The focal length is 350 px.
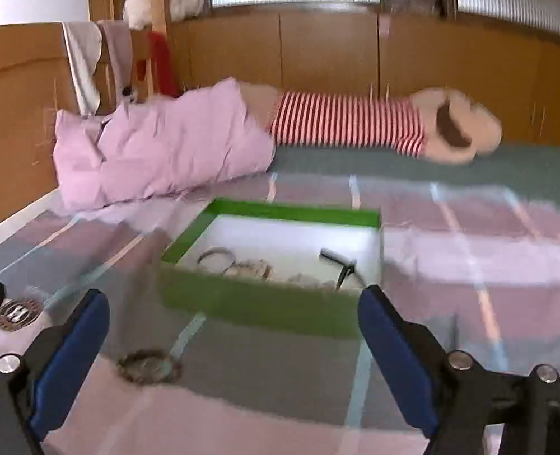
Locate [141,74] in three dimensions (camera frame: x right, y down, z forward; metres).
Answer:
(-0.504, -0.568, 1.117)

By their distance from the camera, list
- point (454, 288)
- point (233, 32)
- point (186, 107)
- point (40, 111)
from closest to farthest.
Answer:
point (454, 288)
point (40, 111)
point (186, 107)
point (233, 32)

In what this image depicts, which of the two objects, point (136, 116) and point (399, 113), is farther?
point (399, 113)

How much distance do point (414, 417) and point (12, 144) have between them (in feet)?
2.73

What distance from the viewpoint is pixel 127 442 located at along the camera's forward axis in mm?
255

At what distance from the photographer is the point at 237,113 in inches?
33.34

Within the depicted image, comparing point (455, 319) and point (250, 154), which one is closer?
point (455, 319)

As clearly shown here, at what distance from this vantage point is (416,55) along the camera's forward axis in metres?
1.14

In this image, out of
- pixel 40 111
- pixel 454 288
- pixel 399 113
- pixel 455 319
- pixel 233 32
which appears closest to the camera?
pixel 455 319

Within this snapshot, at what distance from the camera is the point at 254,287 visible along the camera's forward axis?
37.8cm

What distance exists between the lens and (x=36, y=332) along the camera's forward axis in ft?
1.12

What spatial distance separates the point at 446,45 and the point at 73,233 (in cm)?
138.0

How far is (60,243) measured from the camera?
564 millimetres

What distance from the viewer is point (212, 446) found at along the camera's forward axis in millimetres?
264

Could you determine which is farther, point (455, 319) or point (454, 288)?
point (454, 288)

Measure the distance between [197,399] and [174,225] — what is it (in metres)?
0.39

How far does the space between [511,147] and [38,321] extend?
4.981 ft

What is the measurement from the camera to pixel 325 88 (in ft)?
4.12

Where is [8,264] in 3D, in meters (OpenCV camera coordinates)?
(-0.490, 0.082, 0.485)

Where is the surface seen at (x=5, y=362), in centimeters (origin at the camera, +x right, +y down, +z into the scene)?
(-6.8, 3.7, 6.3)

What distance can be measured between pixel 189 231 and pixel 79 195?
353 mm

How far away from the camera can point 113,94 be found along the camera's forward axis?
0.92 metres

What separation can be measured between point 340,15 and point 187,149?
2.766ft
